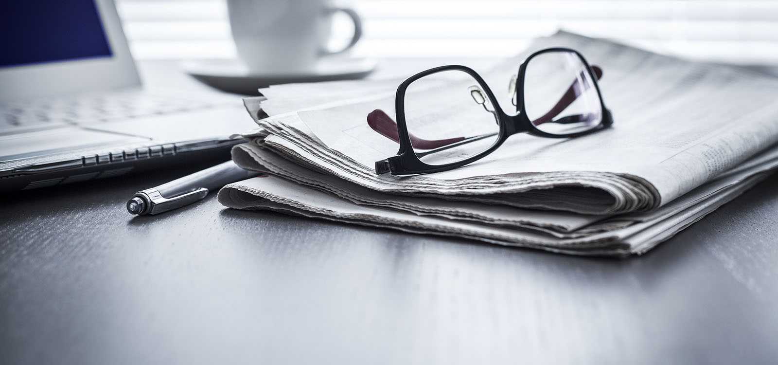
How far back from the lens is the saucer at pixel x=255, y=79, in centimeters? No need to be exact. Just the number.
59
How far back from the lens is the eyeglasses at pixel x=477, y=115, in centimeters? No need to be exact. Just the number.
43
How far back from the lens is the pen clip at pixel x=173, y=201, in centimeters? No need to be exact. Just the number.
36
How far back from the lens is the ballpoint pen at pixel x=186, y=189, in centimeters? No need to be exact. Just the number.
37
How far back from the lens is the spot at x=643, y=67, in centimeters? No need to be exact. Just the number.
55
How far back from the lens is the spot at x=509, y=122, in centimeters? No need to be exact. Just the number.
39
